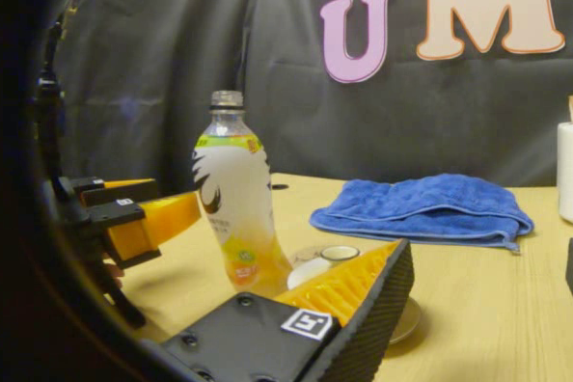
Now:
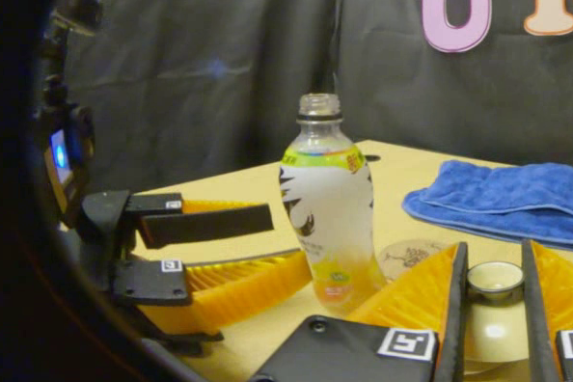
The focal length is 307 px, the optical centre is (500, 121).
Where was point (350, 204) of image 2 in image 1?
[253, 183]
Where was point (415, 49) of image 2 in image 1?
[316, 81]
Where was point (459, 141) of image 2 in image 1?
[362, 166]
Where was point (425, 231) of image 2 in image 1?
[331, 240]
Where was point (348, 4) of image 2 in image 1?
[256, 37]
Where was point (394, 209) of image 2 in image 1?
[301, 226]
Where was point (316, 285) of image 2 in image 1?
[227, 266]
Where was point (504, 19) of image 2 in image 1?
[400, 47]
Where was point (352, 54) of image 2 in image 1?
[259, 87]
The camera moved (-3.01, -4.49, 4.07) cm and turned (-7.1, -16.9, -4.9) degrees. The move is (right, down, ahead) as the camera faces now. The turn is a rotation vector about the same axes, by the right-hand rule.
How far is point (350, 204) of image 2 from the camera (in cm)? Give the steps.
Match in image 1: (253, 183)
Lens distortion: too large to triangulate
Depth by eye ≈ 16.4 cm
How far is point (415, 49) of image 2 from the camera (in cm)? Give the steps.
Match in image 1: (316, 81)
Lens distortion: too large to triangulate
Depth by eye ≈ 90.3 cm
